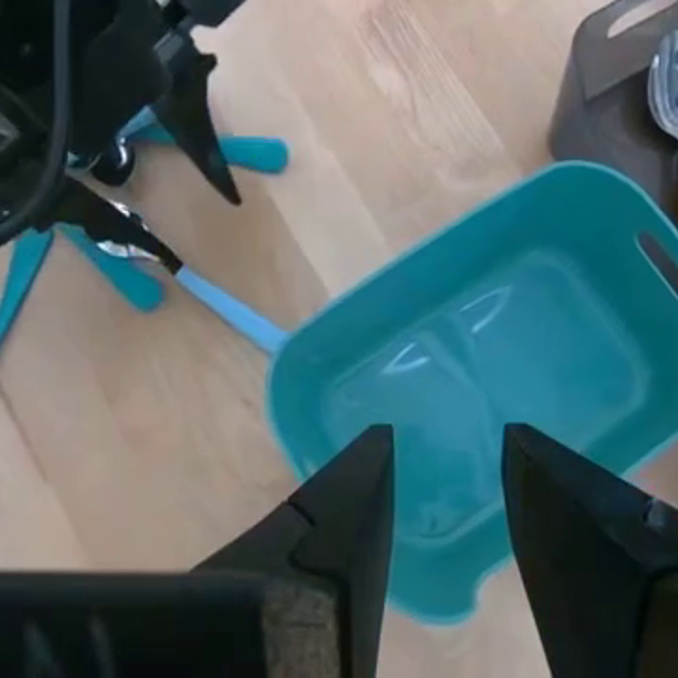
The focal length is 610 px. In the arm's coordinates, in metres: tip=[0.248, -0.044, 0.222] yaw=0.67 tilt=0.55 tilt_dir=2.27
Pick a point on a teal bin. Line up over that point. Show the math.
Teal bin: at (537, 377)
Spot straight below the gripper: (413, 456)
Offset right in the picture ≈ 0.071 m
Offset up in the picture ≈ 0.045 m
Picture right, in the arm's axes = (cos(yaw), sin(yaw)) = (cos(0.67), sin(0.67)) = (0.784, 0.621)
Picture up, in the arm's axes = (-sin(yaw), cos(yaw)) = (-0.621, 0.784)
Move = offset right · picture right + offset up · picture up = 0.071 · (0.784, 0.621) + 0.045 · (-0.621, 0.784) = (0.028, 0.079) m
Goal = tip + move = (0.248, -0.044) + (0.028, 0.079) = (0.276, 0.035) m
Length of the move = √(0.028² + 0.079²) = 0.084 m
Already lined up (within 0.02 m)? 0.084 ≥ 0.02, so no
